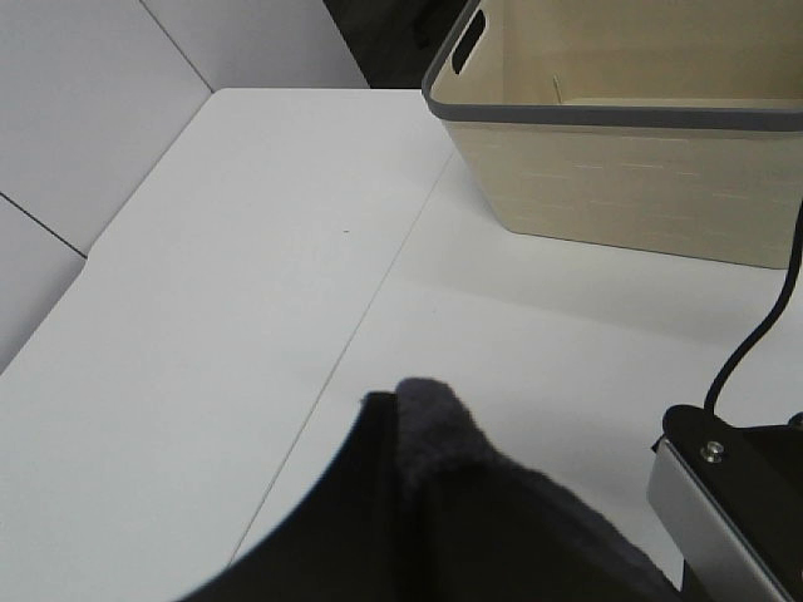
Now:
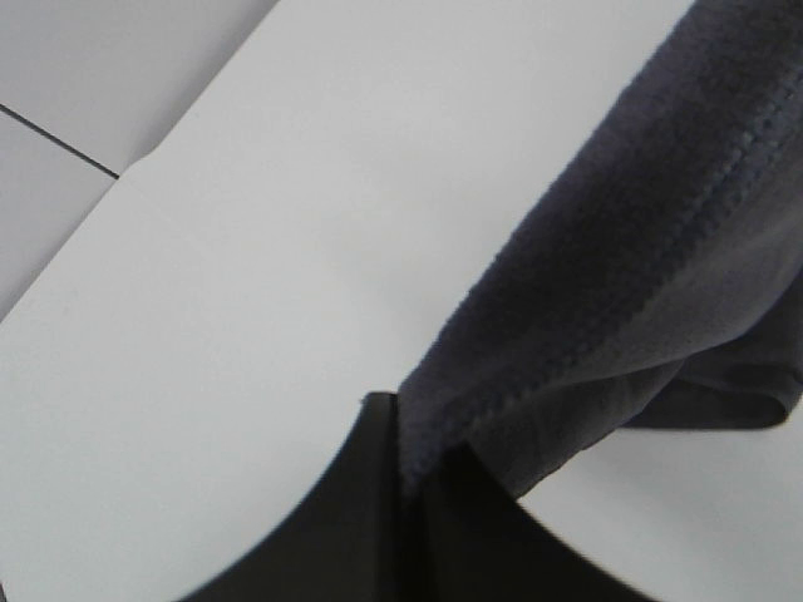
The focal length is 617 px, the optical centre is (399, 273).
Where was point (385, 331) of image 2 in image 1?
[134, 573]
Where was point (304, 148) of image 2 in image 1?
[73, 428]
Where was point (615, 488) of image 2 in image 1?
out of view
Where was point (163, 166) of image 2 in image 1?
out of view
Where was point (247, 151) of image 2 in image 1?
[27, 438]
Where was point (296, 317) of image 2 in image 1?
[62, 579]
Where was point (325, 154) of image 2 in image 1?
[90, 431]
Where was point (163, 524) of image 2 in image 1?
out of view
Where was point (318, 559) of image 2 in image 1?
on the gripper
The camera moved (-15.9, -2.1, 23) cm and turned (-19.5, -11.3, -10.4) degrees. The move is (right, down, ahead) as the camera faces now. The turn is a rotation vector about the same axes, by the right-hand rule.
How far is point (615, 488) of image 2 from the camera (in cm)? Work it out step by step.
Same point in image 1: out of view, so can't triangulate
Depth ≈ 41.2 cm
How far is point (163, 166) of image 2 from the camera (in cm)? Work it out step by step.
Same point in image 1: out of view, so can't triangulate
Depth ≈ 79.0 cm
